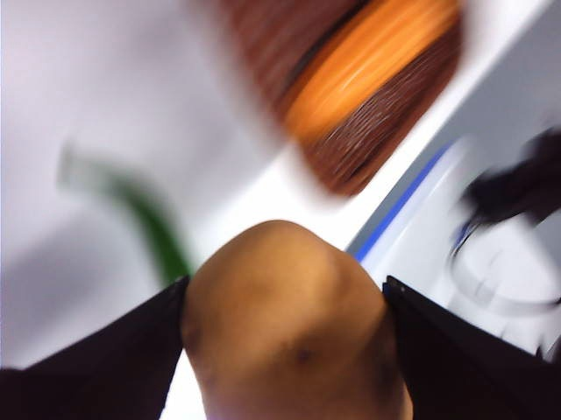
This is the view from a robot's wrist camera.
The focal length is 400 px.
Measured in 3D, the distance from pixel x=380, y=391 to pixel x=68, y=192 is 267 millimetres.
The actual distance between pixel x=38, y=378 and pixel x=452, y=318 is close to 89 millimetres.
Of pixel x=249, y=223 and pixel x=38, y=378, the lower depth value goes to pixel x=38, y=378.
